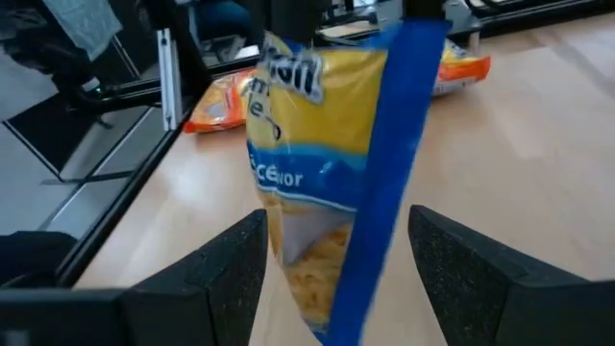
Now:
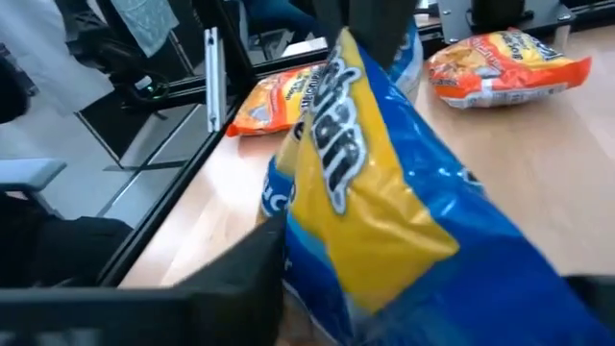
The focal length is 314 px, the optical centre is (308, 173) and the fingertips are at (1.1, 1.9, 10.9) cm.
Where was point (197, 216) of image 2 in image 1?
[152, 219]
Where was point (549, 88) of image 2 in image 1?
[461, 82]
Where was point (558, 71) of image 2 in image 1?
[467, 67]
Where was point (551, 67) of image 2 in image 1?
[462, 64]
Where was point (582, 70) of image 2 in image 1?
[485, 67]
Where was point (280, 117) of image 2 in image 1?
[236, 113]
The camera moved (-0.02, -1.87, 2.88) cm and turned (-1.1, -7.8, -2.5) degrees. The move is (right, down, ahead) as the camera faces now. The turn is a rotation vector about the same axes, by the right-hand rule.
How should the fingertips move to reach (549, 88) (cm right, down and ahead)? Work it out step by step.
Match in image 1: (461, 82)
Lens distortion: small
Corrected for the turn = (461, 82) rotated by (1.1, 7.8, 2.5) degrees = (524, 76)
Parallax in x = 524 - 549 = -25 px
Pixels from centre = 524 - 308 = 216 px
Depth = (focal length · move right - pixels from centre · move ahead) / parallax = (314 · (-0.02) - 216 · 2.88) / (-25) = (-6.28 - 622.08) / (-25) = -628.36 / (-25) = 25.1 cm
Right of the camera ≈ 19.5 cm
Down from the camera ≈ -6.8 cm
From the fingertips = (right, down, depth) - fingertips = (19.5, -6.8, 25.1) - (1.1, 1.9, 10.9) = (18.4, -8.7, 14.2) cm
Would the fingertips close on that exact spot? no
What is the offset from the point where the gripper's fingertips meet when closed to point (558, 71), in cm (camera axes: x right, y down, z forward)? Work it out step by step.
Match in image 1: (467, 67)
Lens distortion: small
Corrected for the turn = (467, 67) rotated by (1.1, 7.8, 2.5) degrees = (532, 59)
Parallax in x = 532 - 558 = -26 px
Pixels from centre = 532 - 308 = 224 px
Depth = (focal length · move right - pixels from centre · move ahead) / parallax = (314 · (-0.02) - 224 · 2.88) / (-26) = (-6.28 - 645.12) / (-26) = -651.4 / (-26) = 25.1 cm
Right of the camera ≈ 20.3 cm
Down from the camera ≈ -8.2 cm
From the fingertips = (right, down, depth) - fingertips = (20.3, -8.2, 25.1) - (1.1, 1.9, 10.9) = (19.2, -10.1, 14.2) cm
Would the fingertips close on that exact spot? no
